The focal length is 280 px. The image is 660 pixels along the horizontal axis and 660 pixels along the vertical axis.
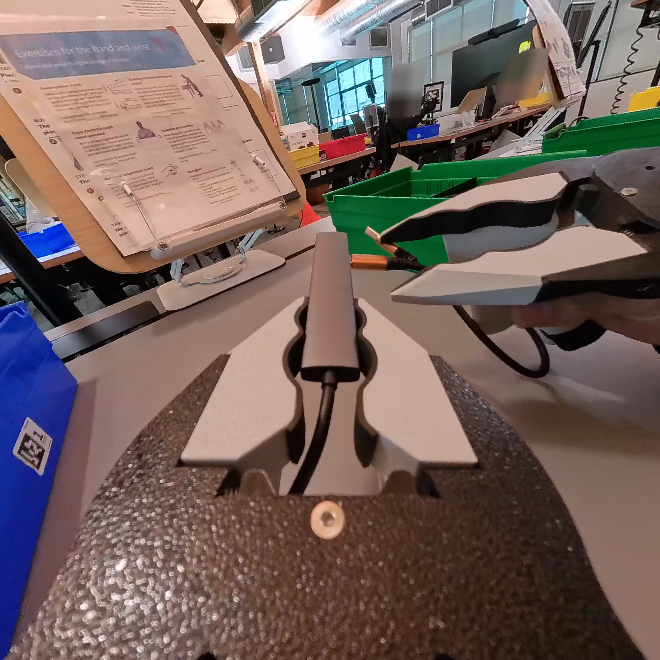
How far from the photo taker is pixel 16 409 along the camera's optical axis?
0.693 ft

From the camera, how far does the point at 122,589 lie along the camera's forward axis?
0.138 feet

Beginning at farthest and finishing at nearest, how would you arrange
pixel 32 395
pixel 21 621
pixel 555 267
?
1. pixel 32 395
2. pixel 21 621
3. pixel 555 267

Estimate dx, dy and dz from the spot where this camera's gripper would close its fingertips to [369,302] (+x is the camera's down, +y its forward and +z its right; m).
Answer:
(-0.020, 0.197, 0.050)

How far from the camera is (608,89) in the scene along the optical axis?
14.212 feet

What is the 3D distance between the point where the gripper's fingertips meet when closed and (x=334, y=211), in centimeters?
35.8

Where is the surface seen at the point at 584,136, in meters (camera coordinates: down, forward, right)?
(-0.373, 0.534, 0.490)

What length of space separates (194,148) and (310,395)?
40.0 centimetres

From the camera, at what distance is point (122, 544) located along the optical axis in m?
0.050

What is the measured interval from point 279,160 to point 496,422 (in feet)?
1.719

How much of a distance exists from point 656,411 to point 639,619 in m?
0.120

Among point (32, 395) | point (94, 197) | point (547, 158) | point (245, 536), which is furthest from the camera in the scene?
point (547, 158)

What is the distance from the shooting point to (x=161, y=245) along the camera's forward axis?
13.90 inches

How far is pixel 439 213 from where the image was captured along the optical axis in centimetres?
16.2

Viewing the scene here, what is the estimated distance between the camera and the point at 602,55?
4.446m

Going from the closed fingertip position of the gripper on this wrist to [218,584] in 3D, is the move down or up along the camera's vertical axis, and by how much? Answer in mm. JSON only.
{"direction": "down", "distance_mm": 54}

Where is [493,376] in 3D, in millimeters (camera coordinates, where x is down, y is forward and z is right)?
(36, 217, 128)

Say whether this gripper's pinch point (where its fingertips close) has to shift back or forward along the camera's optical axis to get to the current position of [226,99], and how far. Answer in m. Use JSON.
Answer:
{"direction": "forward", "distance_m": 0.282}

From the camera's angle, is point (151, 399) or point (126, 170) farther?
point (126, 170)

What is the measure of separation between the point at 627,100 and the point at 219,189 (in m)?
6.827

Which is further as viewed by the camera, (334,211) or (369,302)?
(334,211)

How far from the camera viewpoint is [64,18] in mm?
344

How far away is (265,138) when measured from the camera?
46.3cm

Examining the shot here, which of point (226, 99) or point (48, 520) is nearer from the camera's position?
point (48, 520)

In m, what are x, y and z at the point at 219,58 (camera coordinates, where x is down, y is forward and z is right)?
(-0.431, 0.440, -0.175)

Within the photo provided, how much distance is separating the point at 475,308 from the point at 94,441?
0.322m

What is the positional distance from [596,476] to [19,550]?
1.093 feet
